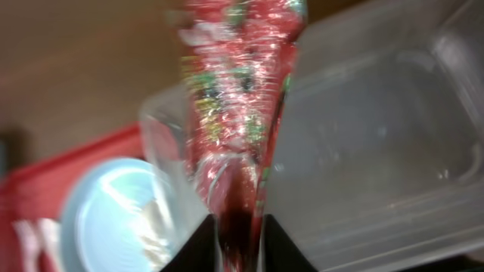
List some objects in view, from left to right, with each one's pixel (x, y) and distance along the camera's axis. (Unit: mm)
red tray: [34, 192]; 354 mm
light blue plate: [100, 218]; 324 mm
clear plastic bin: [379, 159]; 264 mm

